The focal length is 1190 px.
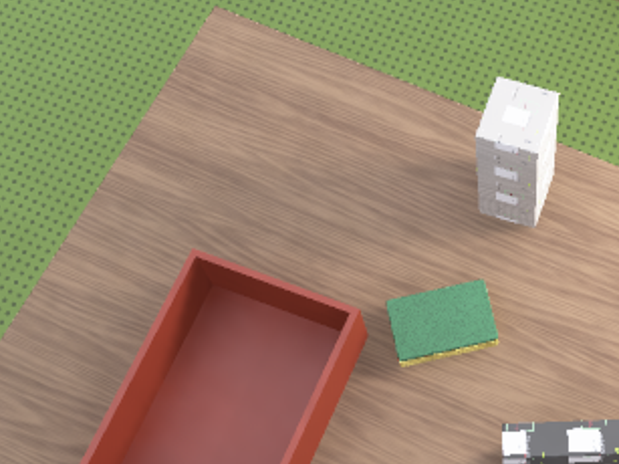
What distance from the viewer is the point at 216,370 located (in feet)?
4.50

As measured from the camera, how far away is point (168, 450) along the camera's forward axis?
134.0 centimetres

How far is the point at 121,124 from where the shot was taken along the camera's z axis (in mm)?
2274

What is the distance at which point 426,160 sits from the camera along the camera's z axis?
4.749ft

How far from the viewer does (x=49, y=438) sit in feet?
4.50

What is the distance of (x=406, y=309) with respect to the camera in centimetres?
134.3

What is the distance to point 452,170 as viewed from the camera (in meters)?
1.44

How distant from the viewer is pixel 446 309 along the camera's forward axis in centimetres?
133.5

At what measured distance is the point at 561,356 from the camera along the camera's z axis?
1316 millimetres
